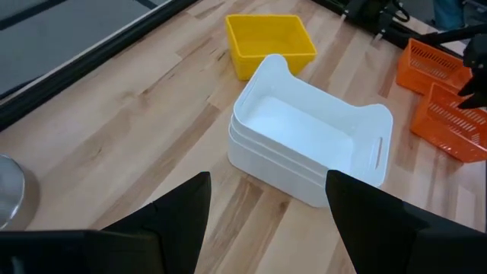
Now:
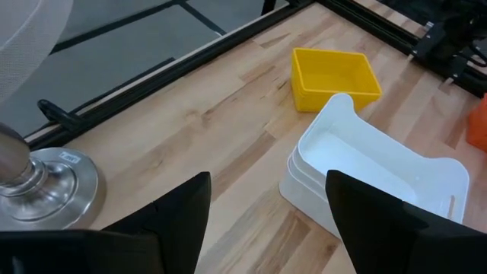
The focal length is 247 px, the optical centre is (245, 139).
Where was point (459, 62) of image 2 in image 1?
[385, 17]
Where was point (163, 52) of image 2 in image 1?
[99, 39]
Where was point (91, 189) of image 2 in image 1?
[17, 191]
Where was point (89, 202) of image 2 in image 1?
[16, 206]
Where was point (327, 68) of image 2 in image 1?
[264, 34]
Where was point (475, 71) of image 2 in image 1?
[400, 25]
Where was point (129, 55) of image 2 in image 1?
[58, 46]
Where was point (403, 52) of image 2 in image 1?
[337, 13]
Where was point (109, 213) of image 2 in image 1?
[47, 213]
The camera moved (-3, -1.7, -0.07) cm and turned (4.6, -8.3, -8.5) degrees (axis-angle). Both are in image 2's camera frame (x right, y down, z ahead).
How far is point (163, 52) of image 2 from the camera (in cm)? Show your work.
In image 1: (99, 39)
Lens distortion: small
With the camera's turn undone = (99, 39) rotated by (-4.6, 8.3, 8.5) degrees = (160, 51)
Shift in x = 160 - 163 = -3 px, too small to triangulate
Estimated depth ≈ 179.9 cm
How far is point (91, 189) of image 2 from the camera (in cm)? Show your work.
In image 1: (17, 191)
Lens distortion: small
With the camera's turn undone = (17, 191) rotated by (-4.6, 8.3, 8.5) degrees = (67, 176)
Shift in x = 67 - 91 = -24 px
Pixels from centre = 67 - 245 = -178 px
Depth = (focal length · move right - pixels from centre · move ahead) / shift = (247 · (-3) - (-178) · (-0.07)) / (-24) = (-741 - 12.46) / (-24) = -753.46 / (-24) = 31.4 cm
